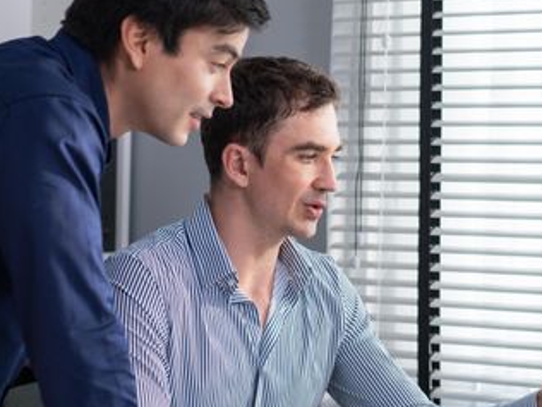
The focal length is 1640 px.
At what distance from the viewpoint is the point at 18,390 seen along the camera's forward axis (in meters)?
2.51

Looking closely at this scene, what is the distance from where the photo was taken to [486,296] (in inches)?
131

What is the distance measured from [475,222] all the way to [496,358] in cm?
28

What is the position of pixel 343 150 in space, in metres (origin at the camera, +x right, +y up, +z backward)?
(0.15, 0.11, -3.46)

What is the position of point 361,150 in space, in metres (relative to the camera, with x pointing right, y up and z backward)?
(0.19, 0.11, -3.45)

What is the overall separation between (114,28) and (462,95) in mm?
1418

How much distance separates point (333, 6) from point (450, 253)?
0.59 m

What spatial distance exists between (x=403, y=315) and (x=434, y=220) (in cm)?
21

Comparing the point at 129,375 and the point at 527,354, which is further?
the point at 527,354

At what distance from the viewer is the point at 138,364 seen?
2364 millimetres

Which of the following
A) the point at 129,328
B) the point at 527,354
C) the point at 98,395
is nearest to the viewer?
the point at 98,395

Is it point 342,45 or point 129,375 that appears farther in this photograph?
point 342,45

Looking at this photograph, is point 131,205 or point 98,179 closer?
point 98,179

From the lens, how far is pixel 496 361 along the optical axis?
10.7ft

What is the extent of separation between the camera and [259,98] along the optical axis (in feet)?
8.57

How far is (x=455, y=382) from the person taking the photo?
3.36 metres

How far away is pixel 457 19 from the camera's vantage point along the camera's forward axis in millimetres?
3379

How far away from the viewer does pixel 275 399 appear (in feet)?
8.38

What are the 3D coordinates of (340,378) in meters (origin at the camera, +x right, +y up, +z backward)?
(0.12, -0.29, -2.74)

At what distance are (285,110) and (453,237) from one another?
0.86 m

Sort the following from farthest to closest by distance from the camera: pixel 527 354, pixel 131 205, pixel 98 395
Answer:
pixel 131 205, pixel 527 354, pixel 98 395

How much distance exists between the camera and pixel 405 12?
3433mm

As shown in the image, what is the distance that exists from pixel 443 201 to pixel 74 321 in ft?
5.43
